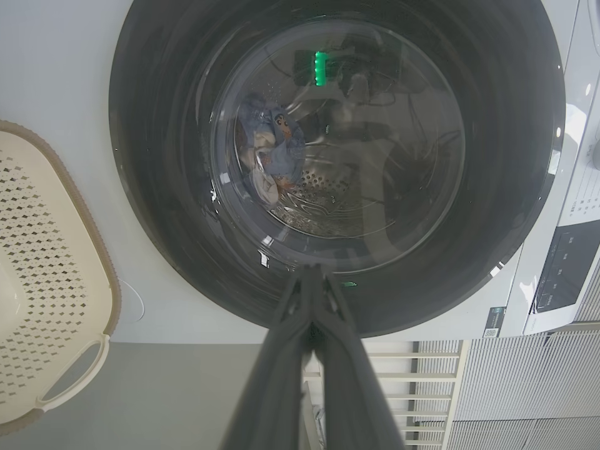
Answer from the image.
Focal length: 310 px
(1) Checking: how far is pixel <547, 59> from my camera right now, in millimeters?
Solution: 260 millimeters.
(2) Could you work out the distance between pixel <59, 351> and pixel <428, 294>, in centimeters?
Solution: 48.3 centimeters.
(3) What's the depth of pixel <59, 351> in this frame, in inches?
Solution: 15.6 inches.
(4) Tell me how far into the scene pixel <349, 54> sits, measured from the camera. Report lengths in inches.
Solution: 13.2 inches.
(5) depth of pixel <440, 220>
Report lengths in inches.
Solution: 14.7 inches.
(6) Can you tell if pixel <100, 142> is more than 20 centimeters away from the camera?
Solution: Yes.
